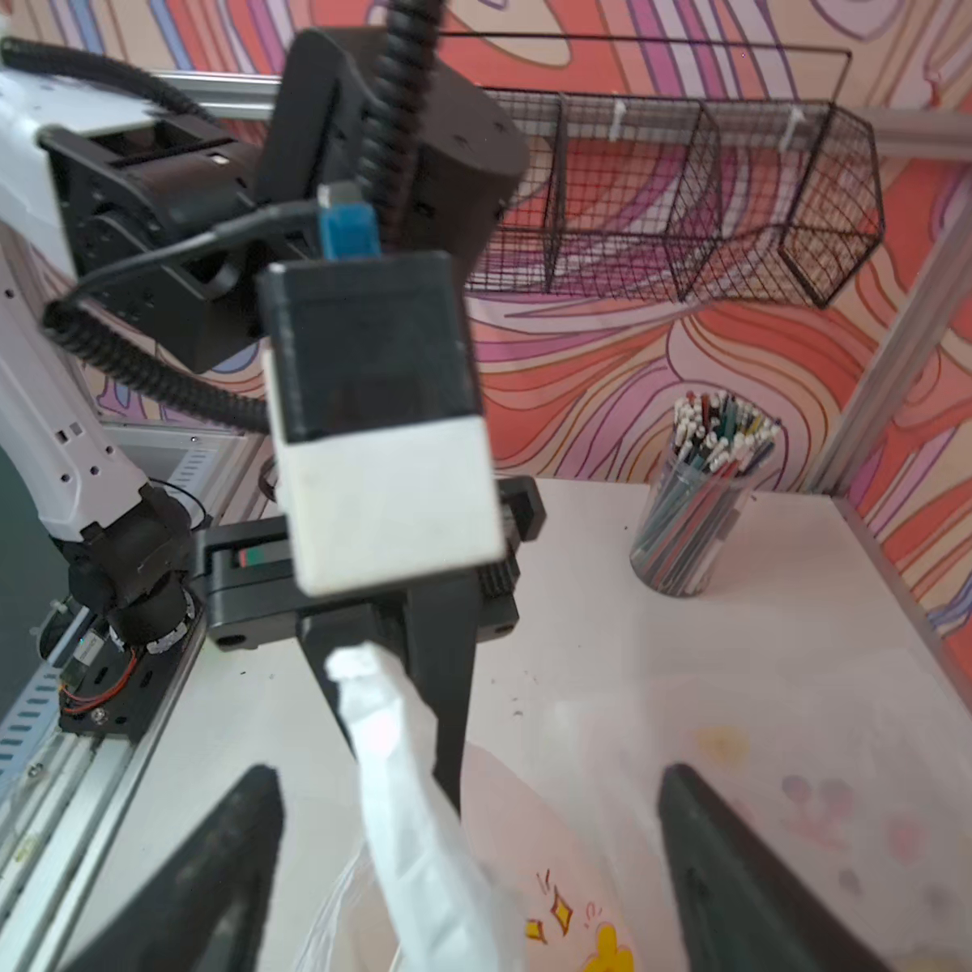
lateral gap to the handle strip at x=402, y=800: 1.0 cm to the left
